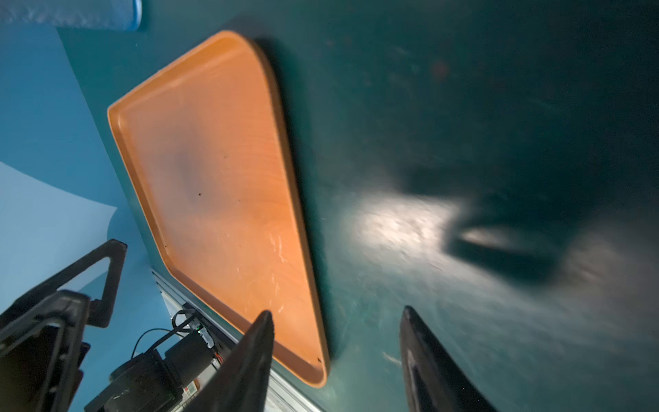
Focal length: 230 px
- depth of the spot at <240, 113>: 6 in.
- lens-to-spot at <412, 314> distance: 3 in.
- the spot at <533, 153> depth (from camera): 3 in.
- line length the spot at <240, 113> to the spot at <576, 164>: 7 in.
